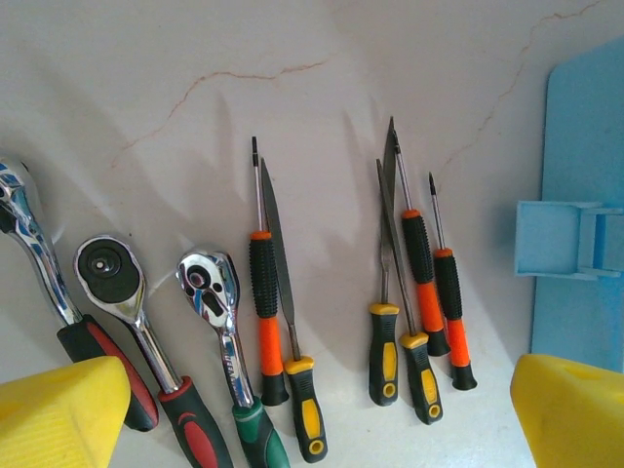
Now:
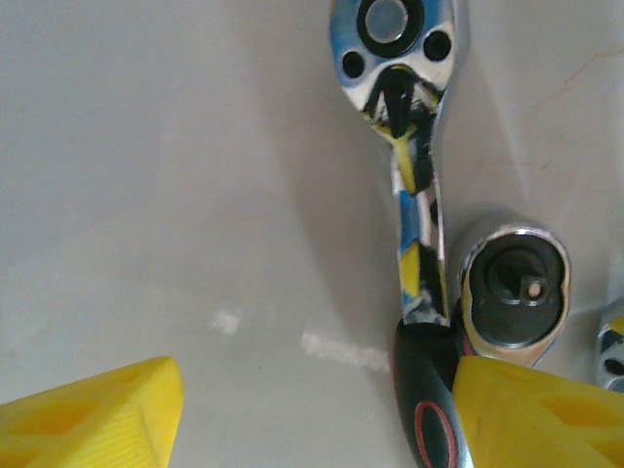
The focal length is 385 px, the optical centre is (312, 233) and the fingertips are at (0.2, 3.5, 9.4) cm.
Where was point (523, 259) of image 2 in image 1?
[104, 252]
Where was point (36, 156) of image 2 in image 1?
out of view
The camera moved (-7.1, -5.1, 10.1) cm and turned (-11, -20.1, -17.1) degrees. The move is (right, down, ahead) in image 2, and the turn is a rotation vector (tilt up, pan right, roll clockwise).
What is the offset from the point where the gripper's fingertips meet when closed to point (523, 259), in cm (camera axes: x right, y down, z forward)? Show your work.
In image 1: (104, 252)
Lens distortion: small
Corrected for the turn = (104, 252) rotated by (11, 20.1, 17.1) degrees = (266, 142)
Disparity in x = 266 - 523 = -257 px
Pixels from centre = 266 - 312 = -46 px
Depth = (focal length × move right - pixels from centre × move ahead) / disparity = (385 × (-7.1) - (-46) × 10.1) / (-257) = (-2733.5 - (-464.6)) / (-257) = -2268.9 / (-257) = 8.8 cm
Right of the camera = (x - centre x) × depth / focal length = (523 - 312) × 8.8 / 385 = 4.8 cm
Down from the camera = (y - centre y) × depth / focal length = (259 - 233) × 8.8 / 385 = 0.6 cm
Offset = (right, down, depth) - fingertips = (4.8, 0.6, 8.8) - (0.2, 3.5, 9.4) = (4.6, -2.9, -0.6) cm
Would closing now pinch that exact spot? no
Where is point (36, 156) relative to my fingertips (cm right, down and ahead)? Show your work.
In image 1: out of view, so can't triangulate
Estimated depth ≈ 10.4 cm
Right of the camera = (x - centre x) × depth / focal length = (36 - 312) × 10.4 / 385 = -7.5 cm
Down from the camera = (y - centre y) × depth / focal length = (156 - 233) × 10.4 / 385 = -2.1 cm
Offset = (right, down, depth) - fingertips = (-7.5, -2.1, 10.4) - (0.2, 3.5, 9.4) = (-7.7, -5.6, 1.0) cm
Would closing now pinch that exact spot? no
